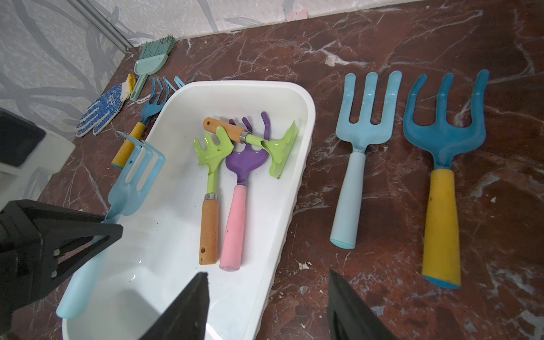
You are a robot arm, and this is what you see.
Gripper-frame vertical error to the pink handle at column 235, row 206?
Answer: 6.7 cm down
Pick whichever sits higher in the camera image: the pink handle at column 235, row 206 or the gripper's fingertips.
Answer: The pink handle at column 235, row 206
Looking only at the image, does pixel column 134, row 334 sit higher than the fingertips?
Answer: No
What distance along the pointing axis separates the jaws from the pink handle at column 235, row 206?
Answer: Approx. 14.8 cm
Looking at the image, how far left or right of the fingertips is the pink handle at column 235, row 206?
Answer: 4.3 cm to the left
